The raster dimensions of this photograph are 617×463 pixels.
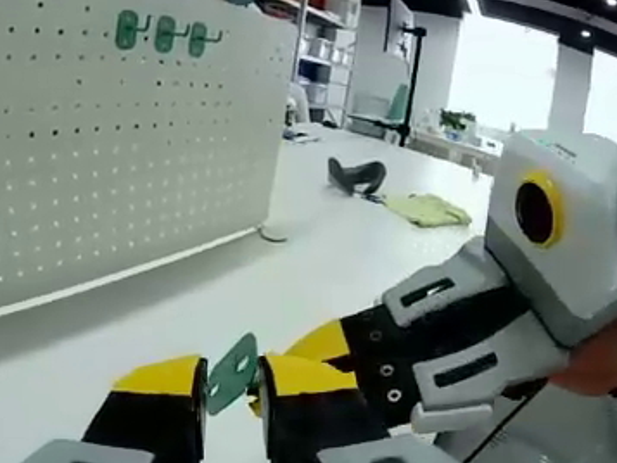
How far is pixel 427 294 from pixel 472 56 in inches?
233.63

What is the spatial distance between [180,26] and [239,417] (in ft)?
1.397

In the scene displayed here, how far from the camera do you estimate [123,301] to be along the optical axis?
0.401 metres

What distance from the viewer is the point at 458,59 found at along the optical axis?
4919 millimetres

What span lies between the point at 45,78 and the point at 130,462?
34.7cm

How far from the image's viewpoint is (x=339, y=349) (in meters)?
0.150

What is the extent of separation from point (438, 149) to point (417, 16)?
311.5 centimetres

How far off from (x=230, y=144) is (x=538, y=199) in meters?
0.467

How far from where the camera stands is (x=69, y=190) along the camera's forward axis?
328 millimetres

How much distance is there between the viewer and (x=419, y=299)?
0.162 metres

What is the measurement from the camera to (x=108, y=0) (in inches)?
10.65

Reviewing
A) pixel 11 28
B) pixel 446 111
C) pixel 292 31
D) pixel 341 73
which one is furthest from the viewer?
pixel 341 73

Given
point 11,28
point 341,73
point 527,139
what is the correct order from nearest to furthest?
point 527,139 → point 11,28 → point 341,73

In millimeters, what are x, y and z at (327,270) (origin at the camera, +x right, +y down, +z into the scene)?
(32, 63, 593)

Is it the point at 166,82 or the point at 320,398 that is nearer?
the point at 320,398

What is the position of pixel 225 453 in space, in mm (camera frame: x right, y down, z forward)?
(-58, 190, 264)

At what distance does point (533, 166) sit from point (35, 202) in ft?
1.319

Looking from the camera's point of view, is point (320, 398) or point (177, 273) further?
point (177, 273)

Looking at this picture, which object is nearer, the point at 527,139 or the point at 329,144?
the point at 527,139

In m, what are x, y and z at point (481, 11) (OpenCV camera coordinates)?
(2.903, -3.181, 4.476)

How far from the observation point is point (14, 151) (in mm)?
256

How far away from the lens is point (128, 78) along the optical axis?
335 millimetres

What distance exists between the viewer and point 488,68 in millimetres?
4754
